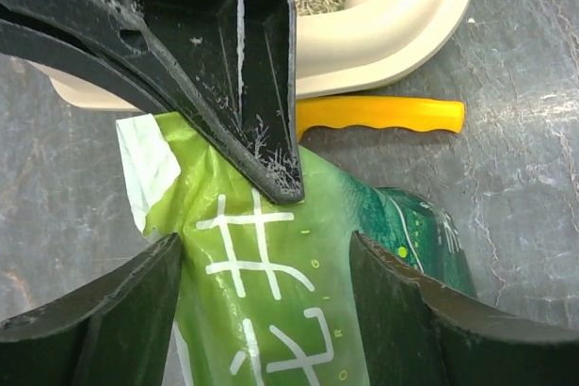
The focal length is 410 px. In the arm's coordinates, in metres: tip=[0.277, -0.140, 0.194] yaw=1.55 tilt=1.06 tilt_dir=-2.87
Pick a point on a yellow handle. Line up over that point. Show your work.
Yellow handle: pixel (419, 114)
Where the gripper would land: (267, 243)
Offset right in the picture ≈ 0.037 m
Offset up in the picture ≈ 0.087 m
Picture right, in the arm's axes = (cos(yaw), sin(yaw)) = (cos(1.55), sin(1.55)) = (0.021, 1.000)
Picture up, in the arm's axes = (-sin(yaw), cos(yaw)) = (-1.000, 0.021)
Move = offset right × picture right + offset up × picture up = 0.037 × (0.021, 1.000) + 0.087 × (-1.000, 0.021) = (-0.086, 0.039) m
New position = tip + move = (0.277, -0.140) + (-0.086, 0.039) = (0.191, -0.101) m
Distance to move = √((-0.086)² + 0.039²) = 0.094 m
Lined up before the move (within 0.02 m)? 0.094 ≥ 0.02, so no
